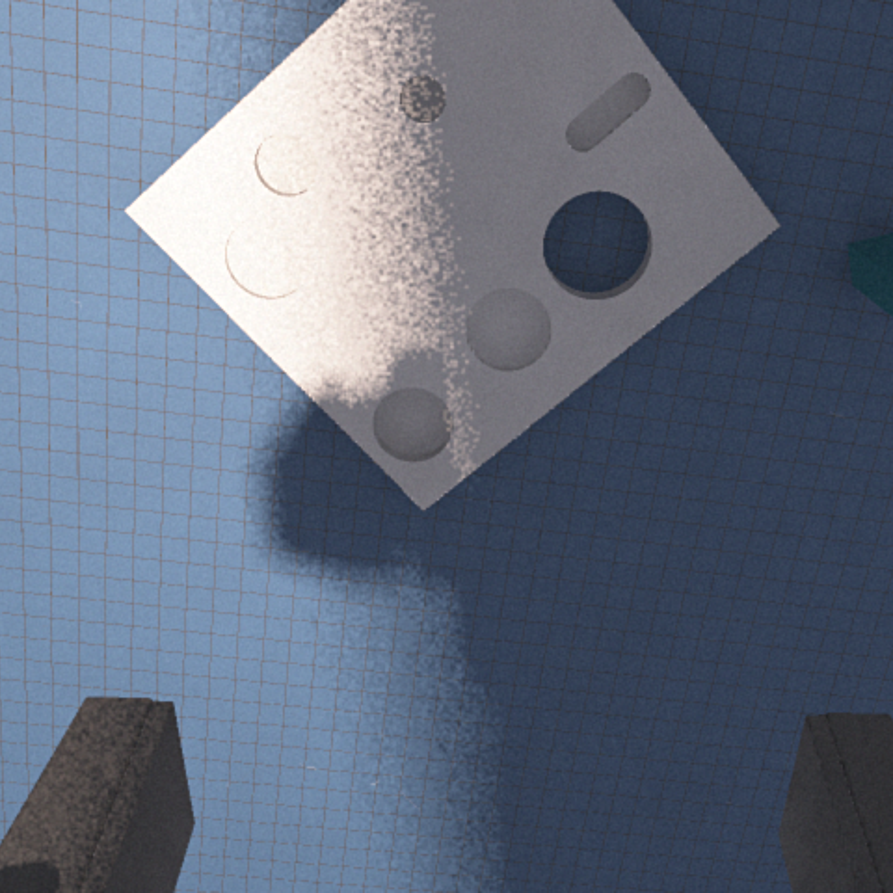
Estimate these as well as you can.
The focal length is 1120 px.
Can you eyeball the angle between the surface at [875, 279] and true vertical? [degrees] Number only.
0
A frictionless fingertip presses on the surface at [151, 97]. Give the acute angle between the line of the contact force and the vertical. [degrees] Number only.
0
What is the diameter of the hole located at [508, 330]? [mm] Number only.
36
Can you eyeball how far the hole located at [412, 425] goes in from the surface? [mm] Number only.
8
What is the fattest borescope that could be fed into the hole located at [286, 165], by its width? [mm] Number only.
25
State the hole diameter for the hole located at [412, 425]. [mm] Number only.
35
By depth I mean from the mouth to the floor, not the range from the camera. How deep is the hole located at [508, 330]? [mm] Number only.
5
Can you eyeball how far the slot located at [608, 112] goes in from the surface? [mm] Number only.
5
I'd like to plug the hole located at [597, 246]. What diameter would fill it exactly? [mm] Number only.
45
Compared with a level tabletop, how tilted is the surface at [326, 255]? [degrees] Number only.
0
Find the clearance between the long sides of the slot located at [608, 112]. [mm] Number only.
14
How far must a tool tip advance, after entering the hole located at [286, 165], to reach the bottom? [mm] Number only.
7
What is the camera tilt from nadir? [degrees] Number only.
23
